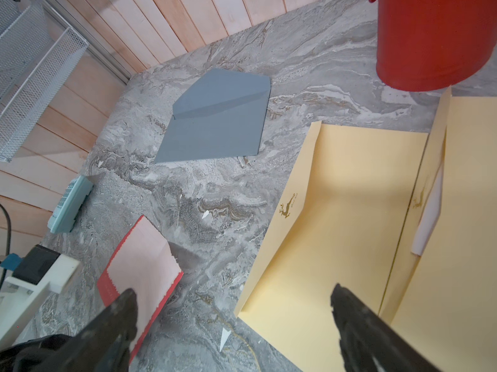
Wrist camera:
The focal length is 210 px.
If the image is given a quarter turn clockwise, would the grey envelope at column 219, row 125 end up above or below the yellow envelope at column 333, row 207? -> above
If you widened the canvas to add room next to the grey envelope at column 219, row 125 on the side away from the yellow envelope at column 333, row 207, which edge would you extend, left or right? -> left
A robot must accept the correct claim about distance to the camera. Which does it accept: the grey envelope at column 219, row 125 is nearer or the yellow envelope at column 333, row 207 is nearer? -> the yellow envelope is nearer
